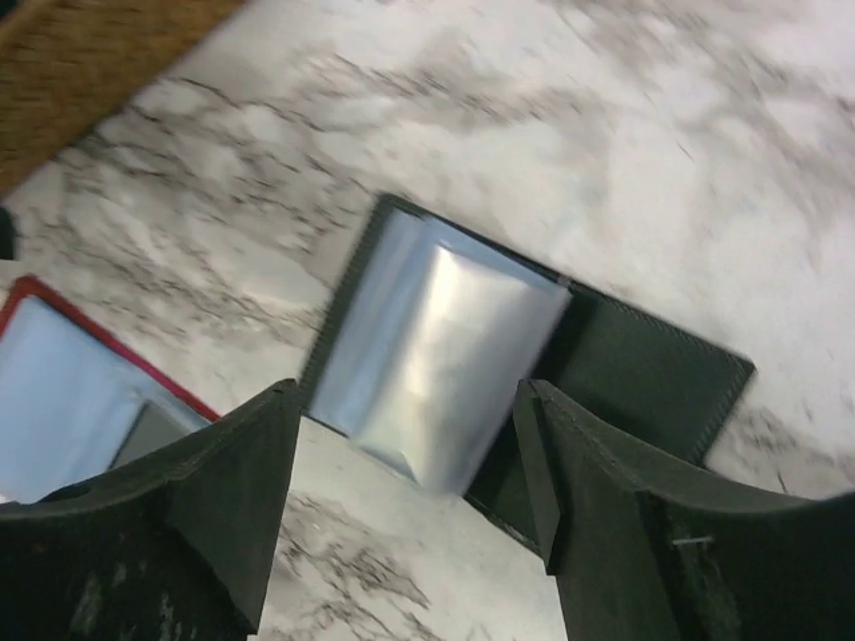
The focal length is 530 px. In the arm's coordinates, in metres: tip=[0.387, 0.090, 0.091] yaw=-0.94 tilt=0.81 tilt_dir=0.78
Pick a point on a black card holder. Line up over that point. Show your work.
Black card holder: at (648, 377)
Going straight down, the gripper lands at: (448, 358)
Gap right in the image ≈ 0.081 m
Gap up in the image ≈ -0.008 m
Image right, in the arm's axes = (cos(yaw), sin(yaw)) = (cos(-0.94), sin(-0.94)) = (0.590, -0.808)
Image up, in the arm's axes = (-sin(yaw), cos(yaw)) = (0.808, 0.590)
Move = gap right · image right + gap up · image up = 0.081 · (0.590, -0.808) + (-0.008) · (0.808, 0.590) = (0.041, -0.070) m
New position = tip + move = (0.387, 0.090) + (0.041, -0.070) = (0.428, 0.020) m
Length of the move = √(0.041² + (-0.070)²) = 0.081 m
Lined up before moving (within 0.02 m)? 0.081 ≥ 0.02, so no
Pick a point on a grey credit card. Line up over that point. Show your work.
Grey credit card: at (155, 428)
Going straight down, the gripper lands at: (448, 358)
Gap right in the image ≈ -0.134 m
Gap up in the image ≈ -0.032 m
Image right, in the arm's axes = (cos(yaw), sin(yaw)) = (cos(-0.94), sin(-0.94)) = (0.590, -0.808)
Image up, in the arm's axes = (-sin(yaw), cos(yaw)) = (0.808, 0.590)
Move = gap right · image right + gap up · image up = -0.134 · (0.590, -0.808) + (-0.032) · (0.808, 0.590) = (-0.105, 0.089) m
New position = tip + move = (0.387, 0.090) + (-0.105, 0.089) = (0.282, 0.179) m
Length of the move = √((-0.105)² + 0.089²) = 0.138 m
Lined up before moving (within 0.02 m)? 0.138 ≥ 0.02, so no
